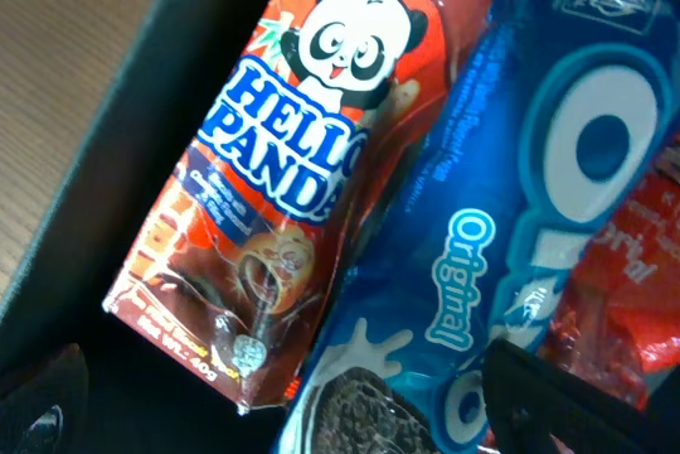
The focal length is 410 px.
Question: A lid slides in horizontally and hides the Oreo pack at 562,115 only after hiding the Meiji packet at 346,64. From which side of the image does it enter: right or left?
Answer: Left.

Question: If you scanned the image starting at its right edge, which would you reach last, the Meiji packet at 346,64 or the Oreo pack?
Answer: The Meiji packet.

